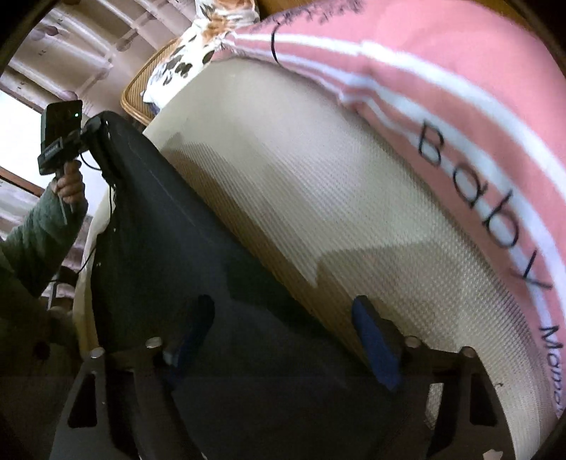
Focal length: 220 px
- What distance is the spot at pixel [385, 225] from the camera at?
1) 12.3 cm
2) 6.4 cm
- 1
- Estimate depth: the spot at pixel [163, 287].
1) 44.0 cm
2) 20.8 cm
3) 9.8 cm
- 2
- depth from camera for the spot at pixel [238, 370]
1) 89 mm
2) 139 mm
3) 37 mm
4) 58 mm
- 2
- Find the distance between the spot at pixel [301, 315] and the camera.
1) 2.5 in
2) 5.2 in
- 2
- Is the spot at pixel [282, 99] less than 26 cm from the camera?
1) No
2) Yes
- 2
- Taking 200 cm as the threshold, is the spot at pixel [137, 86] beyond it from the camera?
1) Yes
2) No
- 2
